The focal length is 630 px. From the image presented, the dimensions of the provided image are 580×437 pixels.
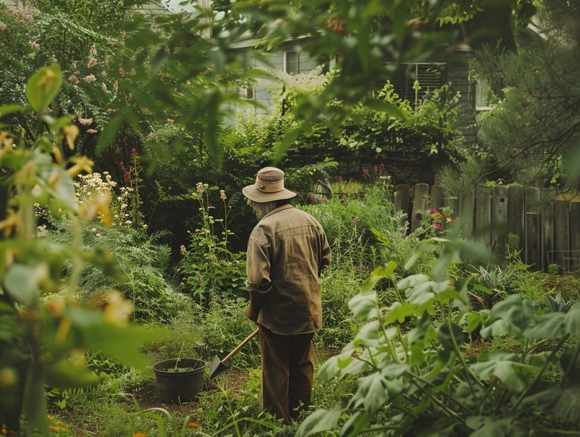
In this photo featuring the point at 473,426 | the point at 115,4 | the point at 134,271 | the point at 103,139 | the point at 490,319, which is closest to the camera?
the point at 103,139

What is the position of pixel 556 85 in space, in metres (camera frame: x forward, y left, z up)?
(4.39, -1.84, 0.92)

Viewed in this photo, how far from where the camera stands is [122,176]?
27.7 feet

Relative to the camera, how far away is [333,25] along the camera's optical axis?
1.59 metres

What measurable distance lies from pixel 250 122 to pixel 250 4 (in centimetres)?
781

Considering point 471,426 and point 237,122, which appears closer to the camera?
point 471,426

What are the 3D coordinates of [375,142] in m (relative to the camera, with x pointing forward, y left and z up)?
(11.47, -1.54, 1.37)

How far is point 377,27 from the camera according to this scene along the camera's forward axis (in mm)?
1579

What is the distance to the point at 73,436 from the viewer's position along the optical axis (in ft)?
12.5

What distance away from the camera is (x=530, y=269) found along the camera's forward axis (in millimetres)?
7569

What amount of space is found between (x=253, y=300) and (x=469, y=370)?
2221 mm

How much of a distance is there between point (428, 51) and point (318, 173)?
27.8 feet

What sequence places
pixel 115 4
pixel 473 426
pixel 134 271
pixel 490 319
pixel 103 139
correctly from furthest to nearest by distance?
pixel 115 4 → pixel 134 271 → pixel 490 319 → pixel 473 426 → pixel 103 139

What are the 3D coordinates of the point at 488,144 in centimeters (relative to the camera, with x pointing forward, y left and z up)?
(516, -161, 60)

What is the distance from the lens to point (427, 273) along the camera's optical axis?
6731 millimetres

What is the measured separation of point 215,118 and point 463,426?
1.65 m

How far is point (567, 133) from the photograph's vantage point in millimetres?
3703

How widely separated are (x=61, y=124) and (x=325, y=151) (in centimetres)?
983

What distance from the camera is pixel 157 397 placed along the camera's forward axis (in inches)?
196

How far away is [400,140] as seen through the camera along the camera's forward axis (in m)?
11.4

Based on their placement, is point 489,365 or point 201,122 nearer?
point 201,122

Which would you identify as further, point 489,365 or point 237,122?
point 237,122

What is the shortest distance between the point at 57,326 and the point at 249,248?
3.58 metres
